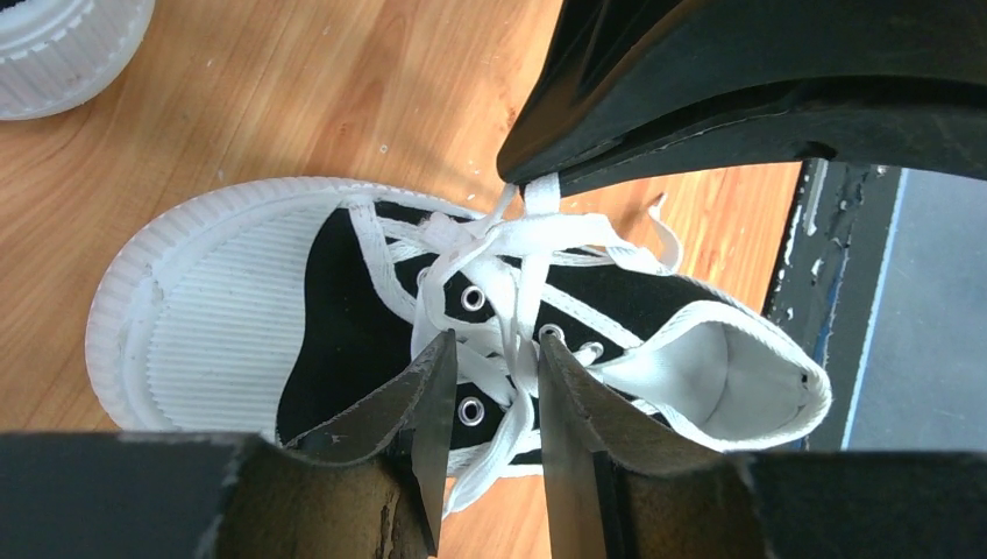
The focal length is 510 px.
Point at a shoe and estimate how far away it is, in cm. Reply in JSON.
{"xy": [258, 290], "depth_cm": 13.5}
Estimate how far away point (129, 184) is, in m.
0.151
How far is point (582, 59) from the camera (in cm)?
12.1
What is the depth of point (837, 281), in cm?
35.9
